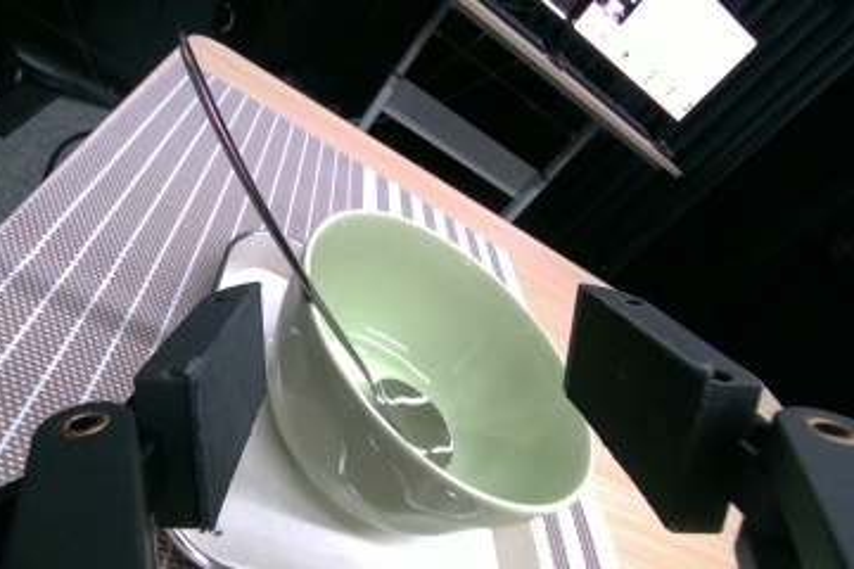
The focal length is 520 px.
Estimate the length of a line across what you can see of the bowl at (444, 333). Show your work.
Physical size ≈ 10.8 cm
Edge pixels: (282, 305), (578, 489)
Size in the image = sqrt((578 - 282)^2 + (489 - 305)^2) = 349 px
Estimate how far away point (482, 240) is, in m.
0.451
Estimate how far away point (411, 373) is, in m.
0.234
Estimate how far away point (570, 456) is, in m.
0.179
